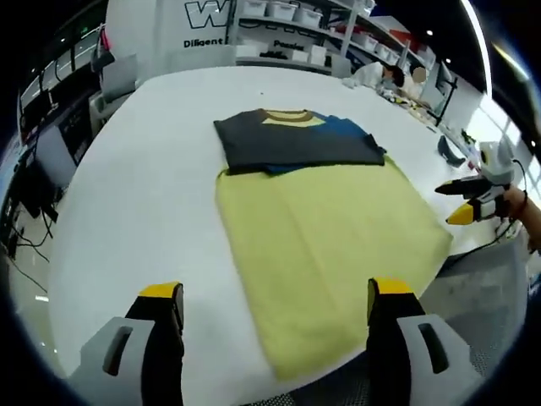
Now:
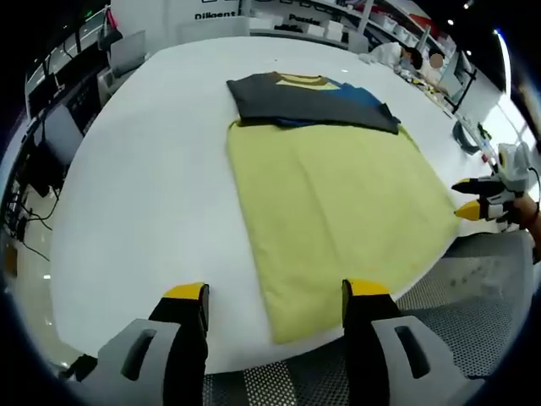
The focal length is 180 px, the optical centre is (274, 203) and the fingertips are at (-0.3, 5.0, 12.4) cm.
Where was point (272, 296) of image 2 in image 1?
[269, 341]
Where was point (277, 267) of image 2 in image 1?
[274, 318]
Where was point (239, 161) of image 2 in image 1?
[230, 215]
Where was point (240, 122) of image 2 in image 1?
[228, 170]
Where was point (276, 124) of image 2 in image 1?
[265, 171]
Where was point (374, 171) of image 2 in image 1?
[361, 211]
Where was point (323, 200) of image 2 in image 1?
[313, 248]
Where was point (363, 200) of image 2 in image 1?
[352, 242]
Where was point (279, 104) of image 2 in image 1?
[266, 148]
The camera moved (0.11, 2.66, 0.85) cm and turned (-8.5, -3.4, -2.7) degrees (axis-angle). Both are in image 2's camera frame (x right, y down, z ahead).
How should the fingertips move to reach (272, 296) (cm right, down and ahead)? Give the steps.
Same point in image 1: (269, 341)
Lens distortion: too large to triangulate
Depth by eye ≈ 12.7 cm
Right of the camera ≈ -0.2 cm
Down from the camera ≈ 7.2 cm
Offset = (right, down, depth) - fingertips = (-0.2, 7.2, 12.7) - (-0.3, 5.0, 12.4) = (0.1, 2.2, 0.3) cm
Would the fingertips close on that exact spot? no
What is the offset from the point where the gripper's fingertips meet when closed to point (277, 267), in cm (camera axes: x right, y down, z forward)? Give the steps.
Same point in image 1: (274, 318)
Lens distortion: too large to triangulate
Depth by eye ≈ 13.9 cm
Right of the camera ≈ 0.2 cm
Down from the camera ≈ 5.2 cm
Offset = (right, down, depth) - fingertips = (0.2, 5.2, 13.9) - (-0.3, 5.0, 12.4) = (0.5, 0.2, 1.5) cm
Would the fingertips close on that exact spot? maybe
